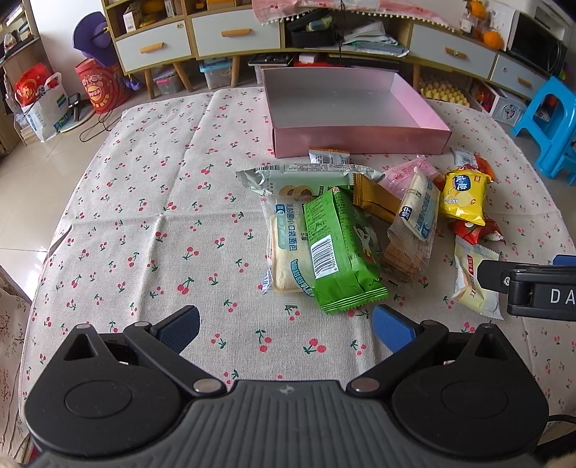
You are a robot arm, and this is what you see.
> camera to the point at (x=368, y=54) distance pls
Around 875 millimeters.
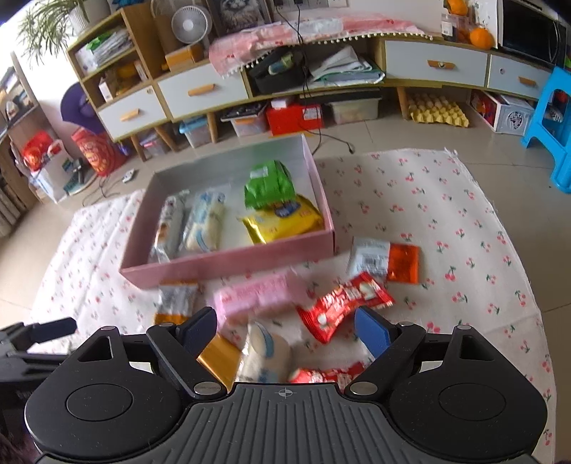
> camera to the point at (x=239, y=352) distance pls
Around 237 millimeters.
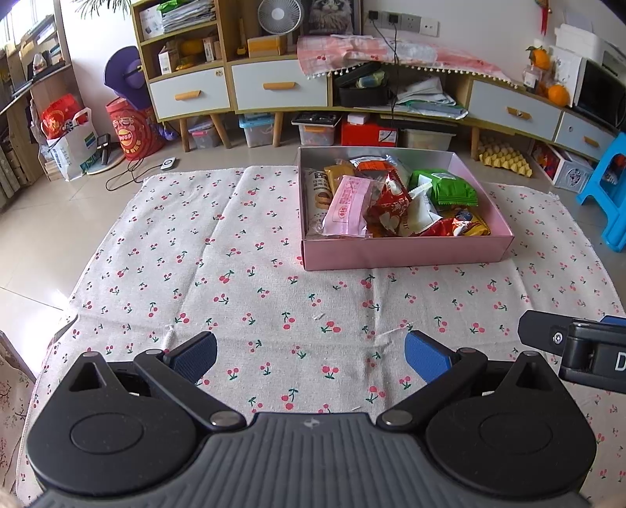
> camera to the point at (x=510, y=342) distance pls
Around 241 millimeters.
